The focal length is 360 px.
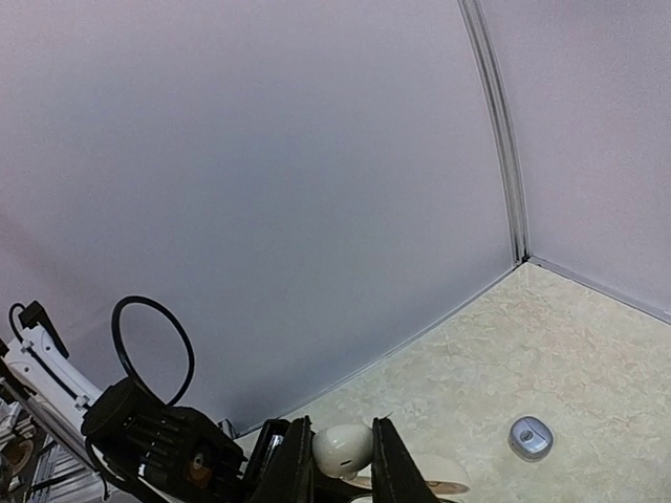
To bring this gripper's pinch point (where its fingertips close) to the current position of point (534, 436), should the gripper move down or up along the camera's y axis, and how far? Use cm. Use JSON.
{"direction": "down", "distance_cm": 18.3}

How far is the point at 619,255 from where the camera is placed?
0.510m

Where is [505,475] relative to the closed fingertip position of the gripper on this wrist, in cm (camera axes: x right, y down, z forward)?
(21.0, 22.9, 25.9)

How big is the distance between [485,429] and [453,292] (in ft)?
1.134

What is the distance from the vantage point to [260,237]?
536 millimetres

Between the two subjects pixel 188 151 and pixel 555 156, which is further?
pixel 555 156

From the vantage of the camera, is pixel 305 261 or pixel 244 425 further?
pixel 244 425

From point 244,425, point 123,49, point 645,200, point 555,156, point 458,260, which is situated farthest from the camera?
point 458,260

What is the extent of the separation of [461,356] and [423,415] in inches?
5.11

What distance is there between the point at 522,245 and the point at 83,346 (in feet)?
2.956

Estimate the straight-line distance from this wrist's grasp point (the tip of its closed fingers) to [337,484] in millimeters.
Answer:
77

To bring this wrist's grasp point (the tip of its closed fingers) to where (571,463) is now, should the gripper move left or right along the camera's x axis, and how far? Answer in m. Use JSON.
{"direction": "right", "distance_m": 0.291}

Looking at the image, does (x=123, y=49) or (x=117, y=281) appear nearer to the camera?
(x=123, y=49)

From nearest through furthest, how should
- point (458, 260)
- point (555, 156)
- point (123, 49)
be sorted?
point (123, 49), point (555, 156), point (458, 260)

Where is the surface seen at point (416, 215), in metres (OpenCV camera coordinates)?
(0.144, -0.063, 0.638)

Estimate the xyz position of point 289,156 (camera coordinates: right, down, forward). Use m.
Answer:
(-0.070, -0.139, 0.519)

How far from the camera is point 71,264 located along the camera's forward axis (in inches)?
16.92

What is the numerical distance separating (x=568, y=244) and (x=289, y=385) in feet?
2.025

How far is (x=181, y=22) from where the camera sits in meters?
0.396

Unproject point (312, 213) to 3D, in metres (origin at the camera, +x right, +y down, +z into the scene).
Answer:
(-0.038, -0.058, 0.559)

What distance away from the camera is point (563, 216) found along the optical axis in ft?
1.998

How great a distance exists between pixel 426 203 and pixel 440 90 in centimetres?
21.2

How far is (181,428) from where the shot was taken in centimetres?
11.3

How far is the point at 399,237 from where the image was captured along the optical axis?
63.6cm

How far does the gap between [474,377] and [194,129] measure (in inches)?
22.03

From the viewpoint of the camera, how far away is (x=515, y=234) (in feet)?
2.452

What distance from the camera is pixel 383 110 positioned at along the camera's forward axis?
555 mm
